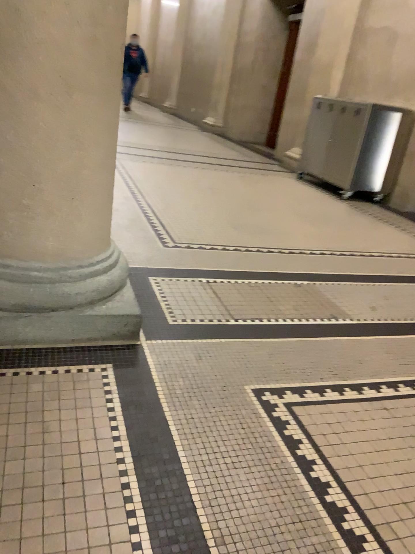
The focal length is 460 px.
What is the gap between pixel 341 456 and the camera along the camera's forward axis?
1.33 m

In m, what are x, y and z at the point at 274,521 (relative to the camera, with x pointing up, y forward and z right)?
(-0.59, 1.09, 0.16)

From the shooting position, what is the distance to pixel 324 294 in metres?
2.44

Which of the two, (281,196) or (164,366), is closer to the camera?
(164,366)

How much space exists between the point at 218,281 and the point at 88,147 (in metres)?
1.07

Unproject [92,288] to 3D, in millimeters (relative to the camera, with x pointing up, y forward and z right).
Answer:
(-62, 1679, -415)

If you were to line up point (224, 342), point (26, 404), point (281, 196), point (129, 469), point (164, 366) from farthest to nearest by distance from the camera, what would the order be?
point (281, 196) → point (224, 342) → point (164, 366) → point (26, 404) → point (129, 469)

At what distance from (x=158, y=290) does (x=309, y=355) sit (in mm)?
761

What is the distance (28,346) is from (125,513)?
0.76 meters

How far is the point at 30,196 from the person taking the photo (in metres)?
1.50

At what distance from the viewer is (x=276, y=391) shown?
1.56 meters

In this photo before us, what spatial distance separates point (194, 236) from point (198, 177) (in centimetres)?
197

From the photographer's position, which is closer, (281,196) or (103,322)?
(103,322)

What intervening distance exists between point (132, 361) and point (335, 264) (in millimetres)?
1768

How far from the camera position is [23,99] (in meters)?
1.39

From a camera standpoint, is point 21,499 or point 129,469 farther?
point 129,469

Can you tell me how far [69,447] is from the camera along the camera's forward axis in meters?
1.19

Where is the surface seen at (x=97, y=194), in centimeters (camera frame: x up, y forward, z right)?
(27, 166, -39)

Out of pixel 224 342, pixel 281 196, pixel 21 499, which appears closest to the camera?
pixel 21 499

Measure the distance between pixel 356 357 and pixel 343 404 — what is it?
1.18 feet

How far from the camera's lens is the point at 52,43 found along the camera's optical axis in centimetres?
135

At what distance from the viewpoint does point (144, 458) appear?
3.91 ft

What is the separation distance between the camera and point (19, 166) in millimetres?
1458
